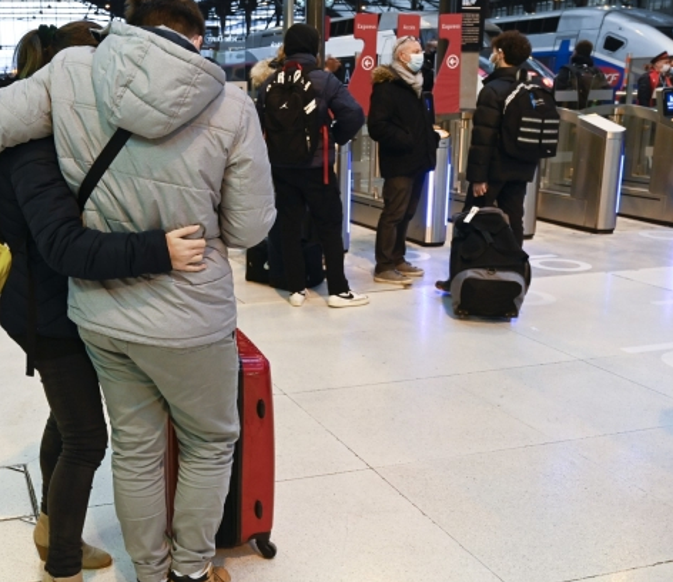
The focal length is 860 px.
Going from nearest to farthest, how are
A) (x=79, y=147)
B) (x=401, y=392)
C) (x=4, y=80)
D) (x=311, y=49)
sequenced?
(x=79, y=147)
(x=4, y=80)
(x=401, y=392)
(x=311, y=49)

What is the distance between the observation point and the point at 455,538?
8.57ft

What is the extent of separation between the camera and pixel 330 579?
2.38 meters

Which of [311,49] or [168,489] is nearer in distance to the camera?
[168,489]

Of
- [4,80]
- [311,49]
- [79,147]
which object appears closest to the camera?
[79,147]

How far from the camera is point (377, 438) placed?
3332mm

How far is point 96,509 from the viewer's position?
8.95 ft

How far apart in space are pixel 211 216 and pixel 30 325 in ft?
1.63

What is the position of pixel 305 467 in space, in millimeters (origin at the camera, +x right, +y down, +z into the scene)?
(-109, 626, 3074)

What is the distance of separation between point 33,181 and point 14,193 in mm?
95

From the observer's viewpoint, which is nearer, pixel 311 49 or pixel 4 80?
pixel 4 80

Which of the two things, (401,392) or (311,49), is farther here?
(311,49)

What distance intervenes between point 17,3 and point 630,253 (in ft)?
170

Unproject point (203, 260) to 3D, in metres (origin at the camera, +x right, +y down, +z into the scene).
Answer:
(-0.30, -0.07, 1.94)

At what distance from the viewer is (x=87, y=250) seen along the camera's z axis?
1.82 metres

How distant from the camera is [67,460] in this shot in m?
2.06

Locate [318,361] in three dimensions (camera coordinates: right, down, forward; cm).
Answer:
(-9, 35, 425)

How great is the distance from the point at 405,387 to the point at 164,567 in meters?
1.89

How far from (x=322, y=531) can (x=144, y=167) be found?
132 cm

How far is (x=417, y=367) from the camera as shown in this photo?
4.19m

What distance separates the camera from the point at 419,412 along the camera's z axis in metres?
3.60

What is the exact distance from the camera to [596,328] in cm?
490

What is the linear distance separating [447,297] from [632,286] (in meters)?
1.35
